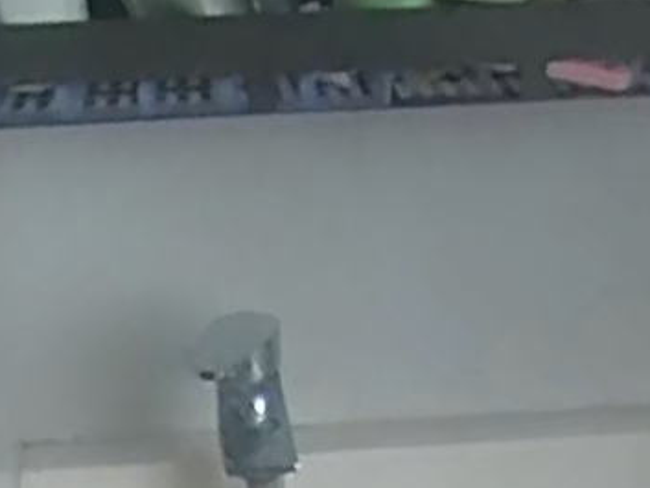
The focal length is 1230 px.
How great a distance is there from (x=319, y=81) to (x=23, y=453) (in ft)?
1.13

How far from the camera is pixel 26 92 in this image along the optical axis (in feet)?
2.44

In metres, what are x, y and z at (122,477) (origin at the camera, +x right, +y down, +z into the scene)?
(-0.142, 0.164, 0.868)

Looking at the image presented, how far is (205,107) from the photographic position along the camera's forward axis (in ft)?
2.36

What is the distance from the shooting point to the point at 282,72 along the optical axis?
76.7 centimetres

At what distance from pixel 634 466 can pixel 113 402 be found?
1.416 feet

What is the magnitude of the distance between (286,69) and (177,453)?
29.0 cm

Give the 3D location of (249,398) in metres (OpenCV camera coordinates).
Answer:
(-0.047, 0.097, 0.772)

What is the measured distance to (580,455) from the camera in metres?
1.04

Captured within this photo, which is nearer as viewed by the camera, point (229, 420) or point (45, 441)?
point (229, 420)

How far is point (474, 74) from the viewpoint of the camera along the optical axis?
2.420ft

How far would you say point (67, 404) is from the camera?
86.4cm

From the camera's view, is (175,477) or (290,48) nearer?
(290,48)

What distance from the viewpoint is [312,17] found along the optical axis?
2.357 feet

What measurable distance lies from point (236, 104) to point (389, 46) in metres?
0.10

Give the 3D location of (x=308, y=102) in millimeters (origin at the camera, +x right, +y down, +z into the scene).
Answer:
(-10, -84, 735)

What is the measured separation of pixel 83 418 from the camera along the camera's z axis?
0.87 meters

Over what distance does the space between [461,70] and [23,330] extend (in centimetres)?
35.0

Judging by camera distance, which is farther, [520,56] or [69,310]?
[69,310]

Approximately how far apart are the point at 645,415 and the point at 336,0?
460 mm

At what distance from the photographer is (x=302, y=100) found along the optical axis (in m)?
0.73
